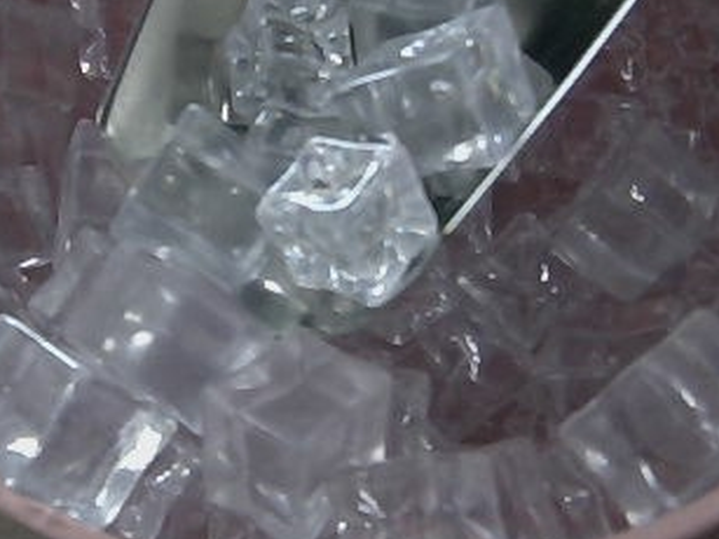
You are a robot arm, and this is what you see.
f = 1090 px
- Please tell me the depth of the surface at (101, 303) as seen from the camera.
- 0.18 m.
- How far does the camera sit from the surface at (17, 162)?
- 0.22 m.
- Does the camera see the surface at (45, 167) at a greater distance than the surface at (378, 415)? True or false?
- True.
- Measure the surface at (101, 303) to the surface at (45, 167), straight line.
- 0.05 m.
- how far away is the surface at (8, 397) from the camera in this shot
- 0.16 m.
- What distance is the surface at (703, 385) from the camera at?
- 0.17 m.
